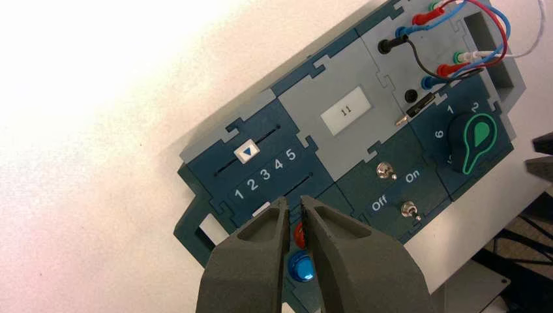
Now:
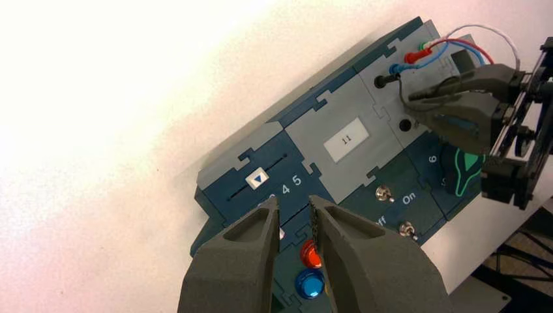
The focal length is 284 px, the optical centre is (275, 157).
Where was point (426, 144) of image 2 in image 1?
[432, 117]
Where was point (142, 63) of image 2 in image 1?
[121, 26]
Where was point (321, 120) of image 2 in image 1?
[319, 88]
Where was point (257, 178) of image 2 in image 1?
[247, 151]
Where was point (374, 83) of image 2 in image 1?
[378, 48]
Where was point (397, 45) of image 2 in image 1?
[404, 6]
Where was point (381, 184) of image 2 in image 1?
[383, 161]
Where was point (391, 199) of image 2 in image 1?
[393, 176]
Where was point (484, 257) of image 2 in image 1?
[485, 241]
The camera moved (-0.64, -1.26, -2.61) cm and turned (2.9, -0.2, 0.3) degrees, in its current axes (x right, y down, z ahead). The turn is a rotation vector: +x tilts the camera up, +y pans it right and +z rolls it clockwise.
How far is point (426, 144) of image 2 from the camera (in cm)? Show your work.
In image 1: (432, 117)
Lens distortion: small
Without the rotation = (432, 117) rotated by (-2.9, 0.2, -0.3) degrees = (432, 131)
Shift in y = 131 - 144 = -13 px
Pixels from centre = 131 - 157 = -26 px
Depth = (focal length * move down - pixels from centre * move ahead) / shift = (284 * (-1.26) - (-26) * (-2.61)) / (-13) = (-357.84 - 67.86) / (-13) = -425.7 / (-13) = 32.7 cm
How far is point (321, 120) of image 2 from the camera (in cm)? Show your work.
In image 1: (319, 88)
Lens distortion: small
Without the rotation = (319, 88) rotated by (-2.9, 0.2, -0.3) degrees = (319, 103)
Shift in y = 103 - 120 = -17 px
Pixels from centre = 103 - 157 = -54 px
Depth = (focal length * move down - pixels from centre * move ahead) / shift = (284 * (-1.26) - (-54) * (-2.61)) / (-17) = (-357.84 - 140.94) / (-17) = -498.78 / (-17) = 29.3 cm
